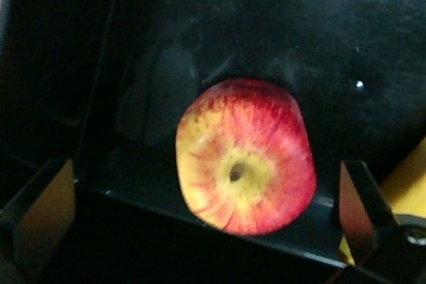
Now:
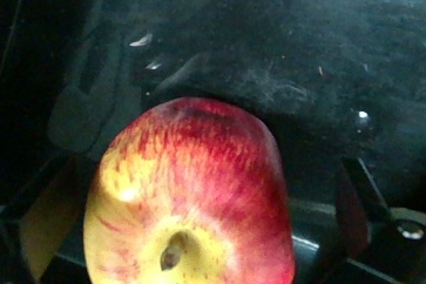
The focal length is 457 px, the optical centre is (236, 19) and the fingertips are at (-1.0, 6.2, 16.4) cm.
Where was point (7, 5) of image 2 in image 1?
[100, 26]
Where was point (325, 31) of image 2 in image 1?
[326, 25]
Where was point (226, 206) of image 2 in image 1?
[268, 137]
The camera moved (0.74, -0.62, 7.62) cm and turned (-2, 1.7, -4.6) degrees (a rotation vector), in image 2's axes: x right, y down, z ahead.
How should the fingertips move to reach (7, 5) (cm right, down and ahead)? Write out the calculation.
In image 1: (100, 26)
Lens distortion: small
Without the rotation = (100, 26) rotated by (2, -1.7, 4.6) degrees = (86, -2)
Disparity in x = 86 - 7 = 79 px
Pixels from centre = 86 - 236 = -150 px
Depth = (focal length · move right - pixels from centre · move ahead) / disparity = (457 · 0.74 - (-150) · 7.62) / 79 = (338.18 - (-1143)) / 79 = 1481.18 / 79 = 18.7 cm
Right of the camera = (x - centre x) · depth / focal length = (7 - 236) · 18.7 / 457 = -9.4 cm
Down from the camera = (y - centre y) · depth / focal length = (5 - 19) · 18.7 / 457 = -0.6 cm
From the fingertips = (right, down, depth) - fingertips = (-9.4, -0.6, 18.7) - (-1.0, 6.2, 16.4) = (-8.4, -6.8, 2.3) cm
Would the fingertips close on that exact spot? no
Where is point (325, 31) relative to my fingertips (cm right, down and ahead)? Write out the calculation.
In image 1: (326, 25)
Lens distortion: small
Without the rotation = (326, 25) rotated by (2, -1.7, 4.6) degrees = (312, 16)
Disparity in y = 16 - 31 = -15 px
Pixels from centre = 16 - 19 = -3 px
Depth = (focal length · move down - pixels from centre · move ahead) / disparity = (457 · (-0.62) - (-3) · 7.62) / (-15) = (-283.34 - (-22.86)) / (-15) = -260.48 / (-15) = 17.4 cm
Right of the camera = (x - centre x) · depth / focal length = (325 - 236) · 17.4 / 457 = 3.4 cm
Down from the camera = (y - centre y) · depth / focal length = (31 - 19) · 17.4 / 457 = 0.5 cm
From the fingertips = (right, down, depth) - fingertips = (3.4, 0.5, 17.4) - (-1.0, 6.2, 16.4) = (4.4, -5.7, 1.0) cm
Would the fingertips close on that exact spot? no
